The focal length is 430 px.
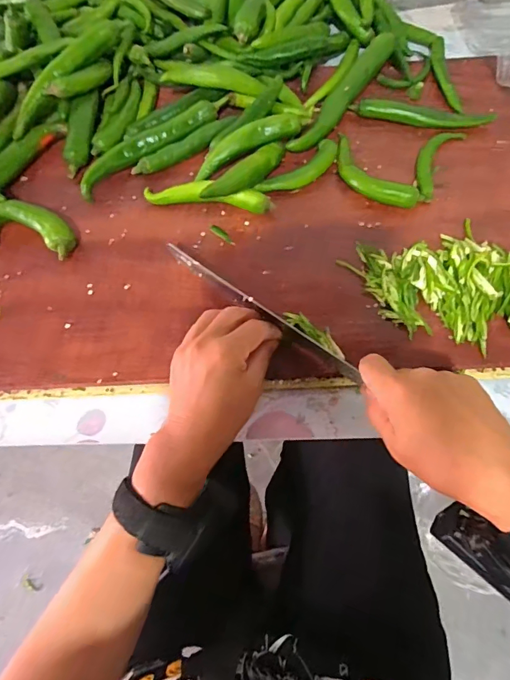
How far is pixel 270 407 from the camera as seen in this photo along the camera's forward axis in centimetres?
38.0

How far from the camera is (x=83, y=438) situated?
37.2 centimetres

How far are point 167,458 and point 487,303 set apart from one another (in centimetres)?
30.4

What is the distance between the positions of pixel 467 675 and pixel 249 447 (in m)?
0.62

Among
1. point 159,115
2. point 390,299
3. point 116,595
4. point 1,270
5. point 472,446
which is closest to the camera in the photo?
point 472,446

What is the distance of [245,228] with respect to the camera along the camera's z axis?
1.423 feet

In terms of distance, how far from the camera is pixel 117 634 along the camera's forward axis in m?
0.29

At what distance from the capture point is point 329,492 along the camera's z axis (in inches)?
20.08

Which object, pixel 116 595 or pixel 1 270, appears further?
pixel 1 270

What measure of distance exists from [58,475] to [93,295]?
76.8 cm

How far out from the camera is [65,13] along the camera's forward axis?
1.725 ft

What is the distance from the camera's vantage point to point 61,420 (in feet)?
1.25

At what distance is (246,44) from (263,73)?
3.8cm

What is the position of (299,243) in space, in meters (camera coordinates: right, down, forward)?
(0.045, -0.098, 0.426)

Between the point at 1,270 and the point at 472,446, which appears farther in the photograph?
the point at 1,270

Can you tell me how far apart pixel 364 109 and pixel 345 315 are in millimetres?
241

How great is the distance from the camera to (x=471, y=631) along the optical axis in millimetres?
884

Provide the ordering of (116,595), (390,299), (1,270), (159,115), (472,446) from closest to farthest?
1. (472,446)
2. (116,595)
3. (390,299)
4. (1,270)
5. (159,115)

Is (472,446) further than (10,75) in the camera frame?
No

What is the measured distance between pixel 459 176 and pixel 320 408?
0.29 meters

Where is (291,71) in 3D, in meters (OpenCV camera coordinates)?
(0.042, -0.309, 0.476)

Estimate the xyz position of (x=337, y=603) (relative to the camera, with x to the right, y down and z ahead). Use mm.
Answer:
(90, 283, 471)

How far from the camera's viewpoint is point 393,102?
17.85 inches
